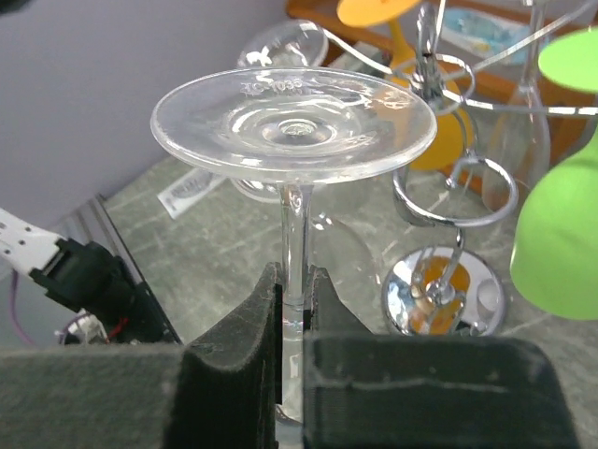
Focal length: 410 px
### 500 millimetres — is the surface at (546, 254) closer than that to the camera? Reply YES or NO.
YES

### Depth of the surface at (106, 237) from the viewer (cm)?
75.7 centimetres

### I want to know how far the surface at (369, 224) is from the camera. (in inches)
23.4 inches

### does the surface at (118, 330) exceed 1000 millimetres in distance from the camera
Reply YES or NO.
NO

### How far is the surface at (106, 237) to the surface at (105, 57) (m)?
0.316 metres

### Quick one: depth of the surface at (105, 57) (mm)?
714 millimetres

